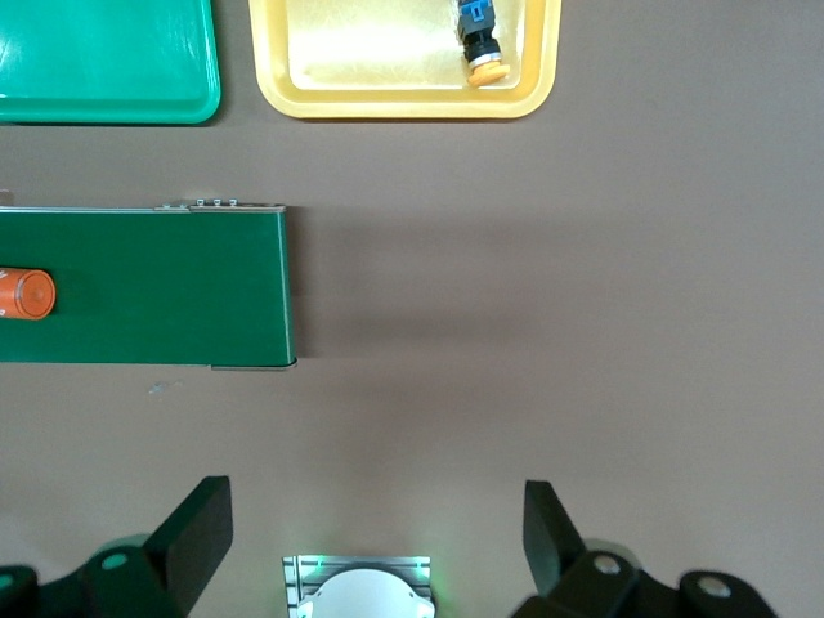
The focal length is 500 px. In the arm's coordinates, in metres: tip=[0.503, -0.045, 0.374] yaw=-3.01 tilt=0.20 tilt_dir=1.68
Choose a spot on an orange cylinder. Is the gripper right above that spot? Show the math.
Orange cylinder: pixel (27, 290)
Going straight down, the gripper lands at: (402, 255)
Gap right in the picture: about -0.332 m
Gap up in the picture: about -0.006 m
Picture right, in the arm's axes = (cos(yaw), sin(yaw)) = (cos(-3.01), sin(-3.01)) = (-0.991, -0.131)
Picture up, in the arm's axes = (-sin(yaw), cos(yaw)) = (0.131, -0.991)
Move = gap right * picture right + gap up * picture up = -0.332 * (-0.991, -0.131) + (-0.006) * (0.131, -0.991) = (0.328, 0.049) m
Target = tip + move = (0.503, -0.045) + (0.328, 0.049) = (0.831, 0.004) m
Length of the move = sqrt(0.328^2 + 0.049^2) = 0.332 m
Lined up (within 0.02 m)? 0.332 >= 0.02, so no
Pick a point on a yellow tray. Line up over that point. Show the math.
Yellow tray: pixel (332, 58)
Going straight down, the gripper lands at: (402, 255)
Gap right in the picture: about -0.060 m
Gap up in the picture: about 0.188 m
Picture right, in the arm's axes = (cos(yaw), sin(yaw)) = (cos(-3.01), sin(-3.01)) = (-0.991, -0.131)
Picture up, in the arm's axes = (-sin(yaw), cos(yaw)) = (0.131, -0.991)
Move = gap right * picture right + gap up * picture up = -0.060 * (-0.991, -0.131) + 0.188 * (0.131, -0.991) = (0.084, -0.178) m
Target = tip + move = (0.503, -0.045) + (0.084, -0.178) = (0.587, -0.223) m
Length of the move = sqrt(0.084^2 + (-0.178)^2) = 0.197 m
Lined up before the move (within 0.02 m)? 0.197 >= 0.02, so no
